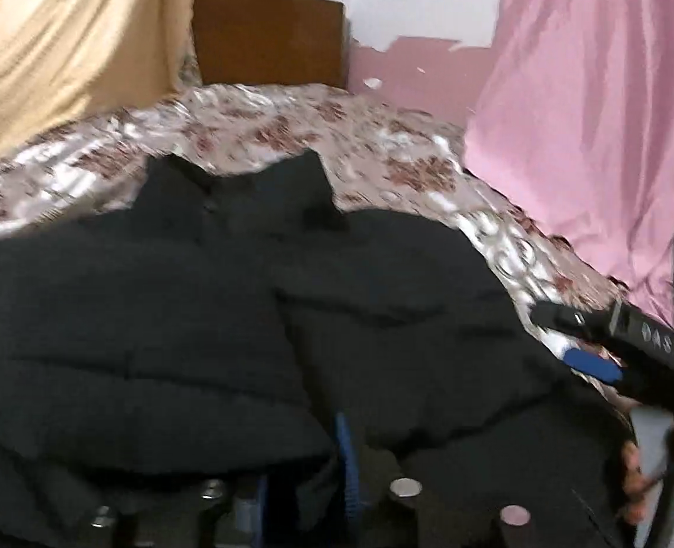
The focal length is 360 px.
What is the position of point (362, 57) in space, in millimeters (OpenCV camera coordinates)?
(143, -1061, 1542)

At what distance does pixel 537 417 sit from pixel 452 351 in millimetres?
85

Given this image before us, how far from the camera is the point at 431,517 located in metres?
0.064

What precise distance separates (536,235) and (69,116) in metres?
1.126

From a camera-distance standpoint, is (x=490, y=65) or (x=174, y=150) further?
(x=490, y=65)

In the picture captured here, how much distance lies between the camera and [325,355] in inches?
9.11

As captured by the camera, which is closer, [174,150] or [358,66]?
[174,150]

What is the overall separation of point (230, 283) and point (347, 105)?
41.28 inches

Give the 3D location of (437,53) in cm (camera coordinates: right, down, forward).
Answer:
(39.2, -84.8, 115.6)

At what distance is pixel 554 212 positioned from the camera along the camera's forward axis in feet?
2.090

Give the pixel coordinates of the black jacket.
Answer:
[171,329]

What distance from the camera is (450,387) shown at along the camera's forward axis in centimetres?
22.8

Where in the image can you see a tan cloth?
(18, 29)

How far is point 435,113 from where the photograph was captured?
1.245m

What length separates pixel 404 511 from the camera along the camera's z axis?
0.221 ft

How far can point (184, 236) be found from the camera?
30.9 cm

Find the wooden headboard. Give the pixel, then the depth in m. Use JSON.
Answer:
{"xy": [268, 44], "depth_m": 1.366}

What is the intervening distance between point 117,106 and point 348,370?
3.845ft

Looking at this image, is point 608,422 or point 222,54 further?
point 222,54

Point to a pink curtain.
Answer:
(635, 94)

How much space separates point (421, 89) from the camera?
1278 mm
